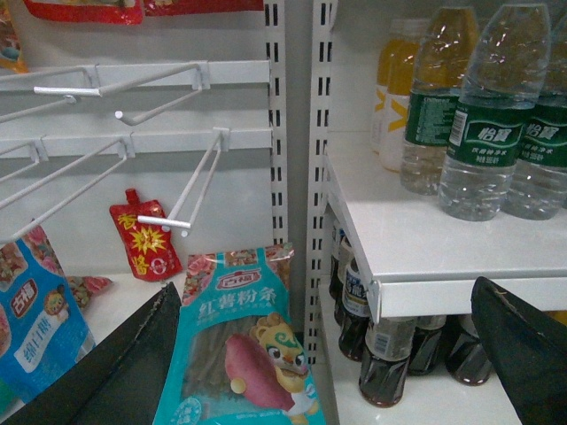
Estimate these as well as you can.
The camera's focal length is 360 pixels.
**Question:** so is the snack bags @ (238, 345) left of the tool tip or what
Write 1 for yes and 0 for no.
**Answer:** 1

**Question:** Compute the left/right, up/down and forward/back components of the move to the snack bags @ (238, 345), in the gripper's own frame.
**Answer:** left 3.0 inches, down 12.3 inches and forward 9.8 inches

